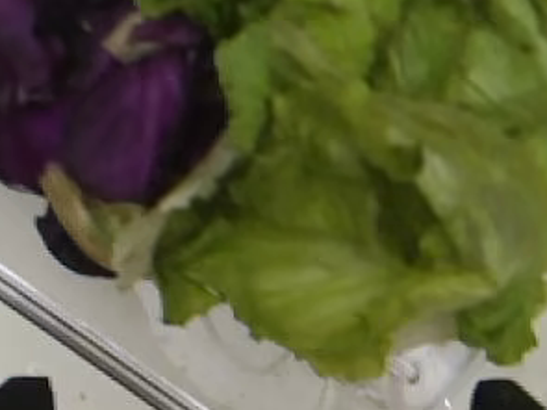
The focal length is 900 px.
Point (366, 292) has a depth from the camera of 16.7 cm.
Point (41, 117) has a depth from the camera of 18.9 cm.
Point (392, 112) has a depth from the camera of 14.8 cm.
Point (282, 368) has a depth from the camera of 21.1 cm.
Point (38, 119) has a depth from the camera of 18.9 cm.
Point (234, 353) has a depth from the camera of 21.1 cm.
Along the camera's viewing axis, point (271, 45) is 15.2 cm out.
Point (234, 353) and point (271, 45) are 8.6 cm apart.
